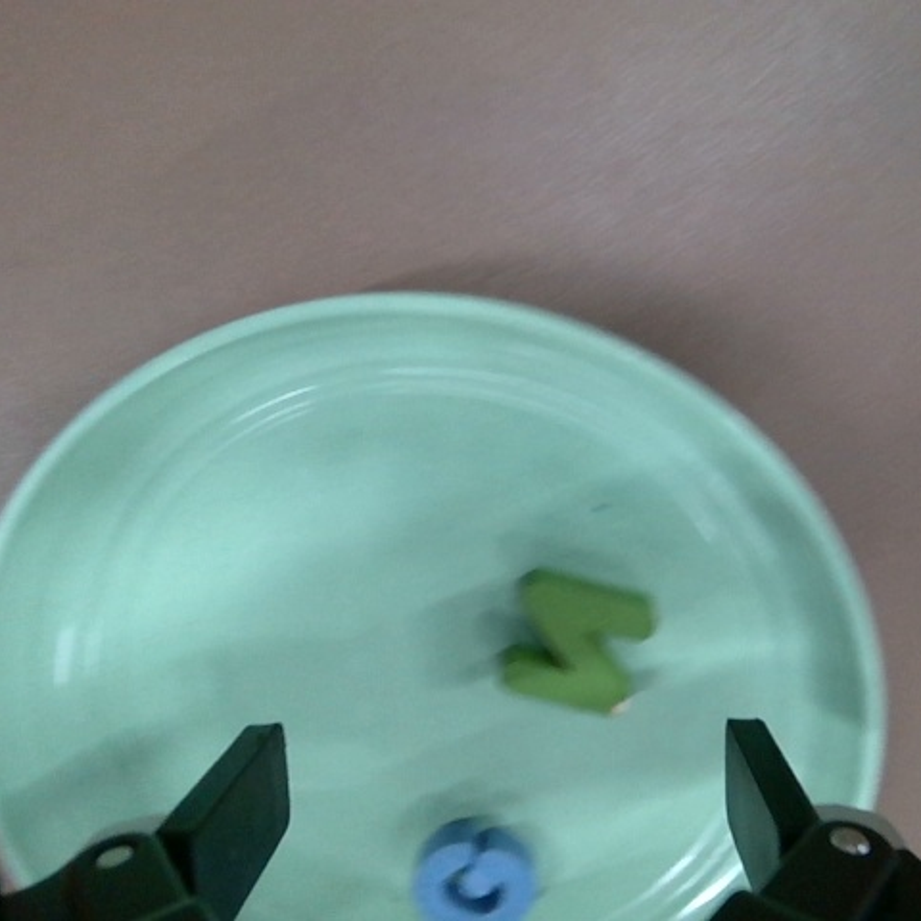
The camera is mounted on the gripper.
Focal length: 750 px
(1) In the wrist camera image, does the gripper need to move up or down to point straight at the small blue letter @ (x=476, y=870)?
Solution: Down.
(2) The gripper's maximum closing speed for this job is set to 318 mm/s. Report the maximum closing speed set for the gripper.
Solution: The maximum closing speed is set to 318 mm/s.
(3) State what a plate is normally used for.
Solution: Serving or holding food
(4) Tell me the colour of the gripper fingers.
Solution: The gripper fingers are black.
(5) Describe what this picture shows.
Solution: A round plate holding a green zigzag letter-shaped piece and a blue curled piece sits on a brownish surface, with two dark gripper fingers at the bottom edge.
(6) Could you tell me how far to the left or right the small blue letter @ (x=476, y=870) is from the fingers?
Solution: 9 mm to the left.
